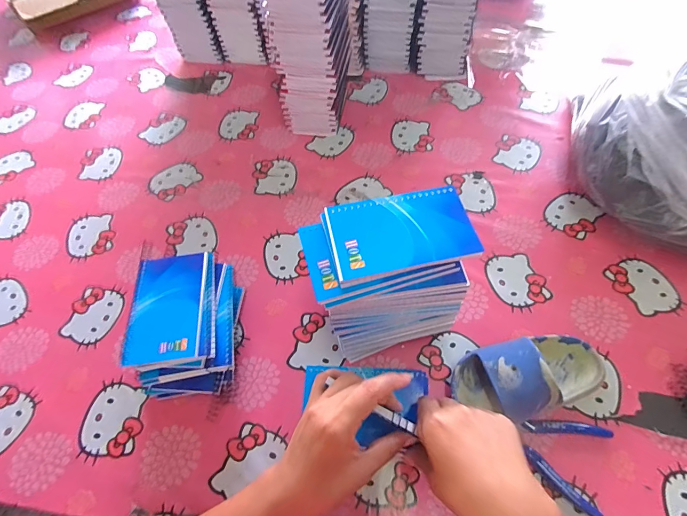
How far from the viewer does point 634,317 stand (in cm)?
46.2

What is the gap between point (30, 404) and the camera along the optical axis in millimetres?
449

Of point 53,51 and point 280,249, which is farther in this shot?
point 53,51

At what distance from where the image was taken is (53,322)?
1.642ft

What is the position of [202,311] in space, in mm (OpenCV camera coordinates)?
(-161, 61, 416)

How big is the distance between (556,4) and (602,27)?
0.500 ft

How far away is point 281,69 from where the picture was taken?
0.569 metres

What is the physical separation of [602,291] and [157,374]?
0.562 metres

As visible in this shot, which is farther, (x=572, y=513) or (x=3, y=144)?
(x=3, y=144)

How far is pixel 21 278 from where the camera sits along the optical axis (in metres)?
0.545

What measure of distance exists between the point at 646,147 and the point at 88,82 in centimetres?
101.0

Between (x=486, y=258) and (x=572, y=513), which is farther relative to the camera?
(x=486, y=258)

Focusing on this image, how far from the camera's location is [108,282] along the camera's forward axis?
0.528m

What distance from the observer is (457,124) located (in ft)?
2.153

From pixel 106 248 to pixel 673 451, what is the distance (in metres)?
0.772

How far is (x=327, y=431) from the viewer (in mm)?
273

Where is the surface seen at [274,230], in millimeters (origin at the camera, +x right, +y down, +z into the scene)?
(-107, -42, 561)

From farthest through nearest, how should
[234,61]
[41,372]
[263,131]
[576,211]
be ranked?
[234,61]
[263,131]
[576,211]
[41,372]

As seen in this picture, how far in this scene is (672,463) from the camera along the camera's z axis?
38.3cm

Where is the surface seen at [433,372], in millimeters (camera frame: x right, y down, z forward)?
(109, 139, 442)

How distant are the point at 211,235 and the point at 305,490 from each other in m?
0.397

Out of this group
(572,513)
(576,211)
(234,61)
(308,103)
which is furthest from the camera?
(234,61)

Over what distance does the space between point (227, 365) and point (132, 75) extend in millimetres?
705
